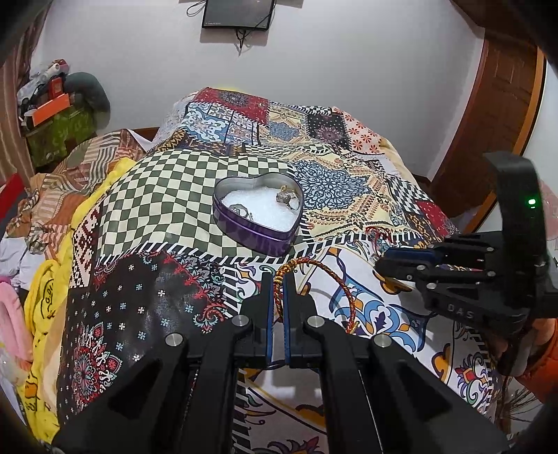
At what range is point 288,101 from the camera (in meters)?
1.282

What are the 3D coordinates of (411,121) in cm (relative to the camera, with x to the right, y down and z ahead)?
(113.3, -89.3, 144.2)

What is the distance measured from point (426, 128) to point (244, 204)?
2.072 metres

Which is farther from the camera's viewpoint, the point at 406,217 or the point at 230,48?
the point at 230,48

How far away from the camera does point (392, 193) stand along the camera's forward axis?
0.322 m

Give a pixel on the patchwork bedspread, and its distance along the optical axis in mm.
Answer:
(157, 196), 212 mm

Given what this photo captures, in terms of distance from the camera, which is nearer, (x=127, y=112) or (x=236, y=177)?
(x=236, y=177)

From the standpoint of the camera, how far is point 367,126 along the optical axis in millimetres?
1473

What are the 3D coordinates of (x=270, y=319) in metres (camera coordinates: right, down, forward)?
(-0.004, 0.039, 0.082)

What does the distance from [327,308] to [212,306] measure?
0.085 meters

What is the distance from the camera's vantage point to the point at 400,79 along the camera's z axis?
1168 mm

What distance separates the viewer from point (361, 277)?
0.172 m

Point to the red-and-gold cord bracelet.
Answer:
(326,279)

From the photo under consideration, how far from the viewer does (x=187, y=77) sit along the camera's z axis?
3.406ft

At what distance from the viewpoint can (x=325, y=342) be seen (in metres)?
0.067

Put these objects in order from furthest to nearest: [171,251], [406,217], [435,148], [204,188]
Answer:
1. [435,148]
2. [406,217]
3. [204,188]
4. [171,251]

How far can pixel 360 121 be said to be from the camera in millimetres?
1436

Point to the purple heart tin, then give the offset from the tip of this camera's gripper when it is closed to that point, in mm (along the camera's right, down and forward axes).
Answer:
(258, 213), offset (-21, -47, 89)

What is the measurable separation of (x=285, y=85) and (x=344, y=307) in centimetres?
143.3

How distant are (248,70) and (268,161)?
3.894 ft
